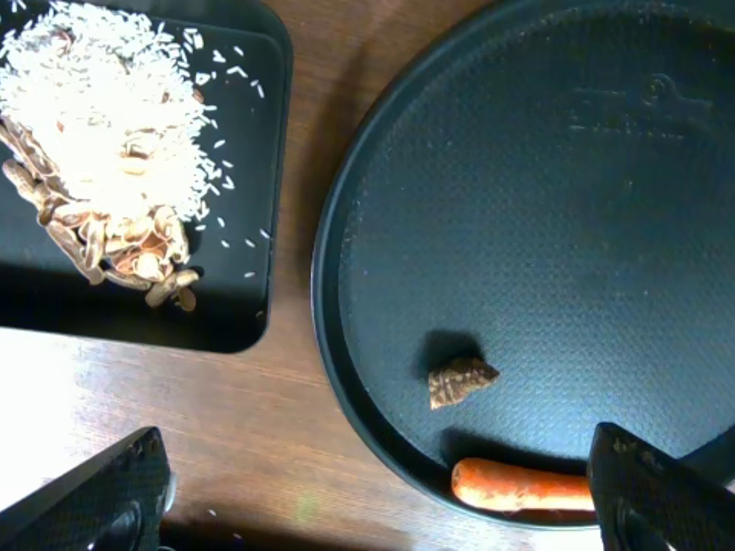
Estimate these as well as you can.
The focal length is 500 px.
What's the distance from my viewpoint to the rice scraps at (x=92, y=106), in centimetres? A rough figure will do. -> 28
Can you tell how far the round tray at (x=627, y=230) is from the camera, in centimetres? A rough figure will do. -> 31
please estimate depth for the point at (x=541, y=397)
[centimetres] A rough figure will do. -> 34
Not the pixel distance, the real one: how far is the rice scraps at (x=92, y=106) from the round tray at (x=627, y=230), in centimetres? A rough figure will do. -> 32
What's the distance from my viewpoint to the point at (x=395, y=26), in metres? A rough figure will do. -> 0.28
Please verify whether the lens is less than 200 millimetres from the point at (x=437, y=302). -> No.
